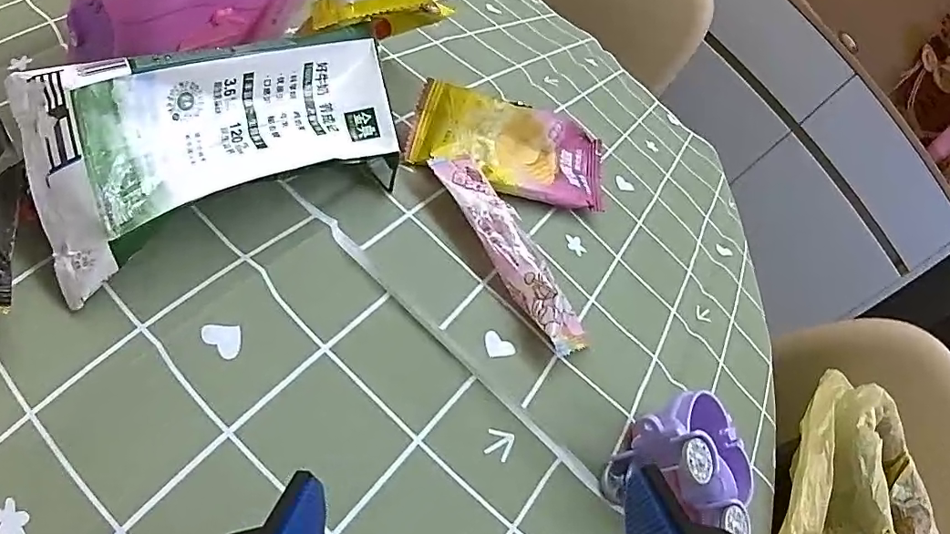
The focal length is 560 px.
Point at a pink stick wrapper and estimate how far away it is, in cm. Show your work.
Pixel: (520, 260)
Edge pixels: (455, 159), (571, 353)
Apparent size = sqrt((571 - 455)**2 + (353 - 159)**2) = 226 px
Physical size ~ 11.4 cm
Distance = focal length * physical size / apparent size = 560 * 11.4 / 226 = 28.2 cm
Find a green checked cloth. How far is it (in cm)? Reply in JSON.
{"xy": [67, 491], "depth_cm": 13.4}
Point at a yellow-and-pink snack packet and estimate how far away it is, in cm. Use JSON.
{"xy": [510, 144], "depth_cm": 30.2}
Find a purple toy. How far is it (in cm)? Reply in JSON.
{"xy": [701, 460], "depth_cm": 20.4}
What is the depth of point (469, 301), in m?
0.25
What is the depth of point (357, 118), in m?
0.22
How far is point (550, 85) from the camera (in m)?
0.40
